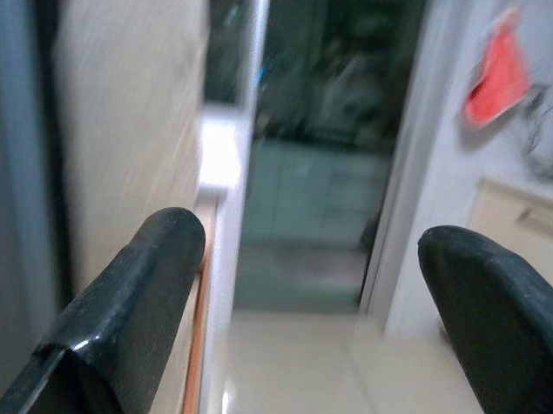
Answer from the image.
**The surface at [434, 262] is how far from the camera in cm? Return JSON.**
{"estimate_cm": 9.3}

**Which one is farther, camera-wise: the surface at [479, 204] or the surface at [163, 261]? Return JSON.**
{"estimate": "surface at [479, 204]"}

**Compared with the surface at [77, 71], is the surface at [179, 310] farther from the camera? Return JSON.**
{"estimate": false}

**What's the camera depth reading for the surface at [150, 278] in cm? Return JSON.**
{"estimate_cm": 6.9}

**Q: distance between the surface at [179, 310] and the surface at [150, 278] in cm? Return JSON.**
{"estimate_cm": 2.2}

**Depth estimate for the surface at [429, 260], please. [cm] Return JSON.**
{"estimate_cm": 9.5}

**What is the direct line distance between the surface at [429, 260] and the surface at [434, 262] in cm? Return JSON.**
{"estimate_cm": 0.2}

